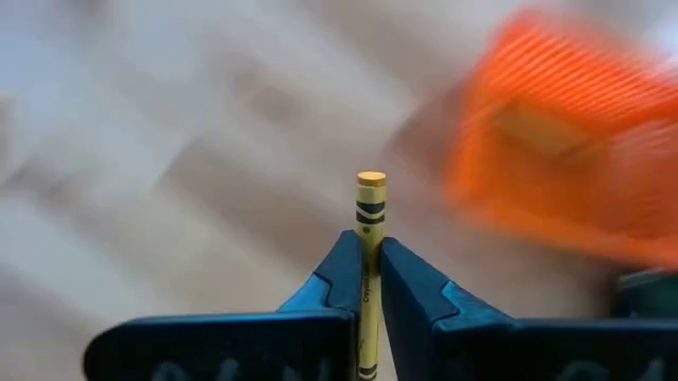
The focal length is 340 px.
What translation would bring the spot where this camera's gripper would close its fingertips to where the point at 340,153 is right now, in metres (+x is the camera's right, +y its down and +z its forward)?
(-0.013, -0.042, 0.112)

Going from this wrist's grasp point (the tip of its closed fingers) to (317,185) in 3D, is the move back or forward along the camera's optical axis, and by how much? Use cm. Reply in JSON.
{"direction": "forward", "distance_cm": 10.9}

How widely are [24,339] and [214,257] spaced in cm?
10.8

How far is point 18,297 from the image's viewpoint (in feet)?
0.62

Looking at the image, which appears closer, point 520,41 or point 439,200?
point 520,41

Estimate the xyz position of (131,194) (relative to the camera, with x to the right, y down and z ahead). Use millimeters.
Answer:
(-124, 2, 199)

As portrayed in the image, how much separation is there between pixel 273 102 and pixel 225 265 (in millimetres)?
104

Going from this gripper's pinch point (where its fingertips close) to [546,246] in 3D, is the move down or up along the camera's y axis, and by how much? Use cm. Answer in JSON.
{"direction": "down", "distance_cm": 2.1}

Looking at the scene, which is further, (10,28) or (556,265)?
(556,265)

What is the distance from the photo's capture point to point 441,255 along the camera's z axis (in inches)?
9.15

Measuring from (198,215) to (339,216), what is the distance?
0.09 metres

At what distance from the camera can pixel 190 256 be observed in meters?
0.20

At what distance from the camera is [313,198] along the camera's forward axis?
0.22 metres

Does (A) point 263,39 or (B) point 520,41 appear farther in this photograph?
(A) point 263,39

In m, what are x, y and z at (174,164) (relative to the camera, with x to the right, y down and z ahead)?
(-0.101, -0.016, 0.203)

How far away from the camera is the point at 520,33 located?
0.613ft

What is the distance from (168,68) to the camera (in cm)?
20.3

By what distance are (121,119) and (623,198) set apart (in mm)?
339

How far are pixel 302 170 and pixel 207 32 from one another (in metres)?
0.10

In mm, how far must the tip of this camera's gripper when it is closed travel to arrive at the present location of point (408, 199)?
124

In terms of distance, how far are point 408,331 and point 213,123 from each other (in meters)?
0.18

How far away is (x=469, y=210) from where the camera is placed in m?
0.24

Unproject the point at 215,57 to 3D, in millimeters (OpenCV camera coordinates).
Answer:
(-79, -81, 208)

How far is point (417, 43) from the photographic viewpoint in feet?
0.76

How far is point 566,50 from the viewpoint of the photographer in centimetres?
19.9
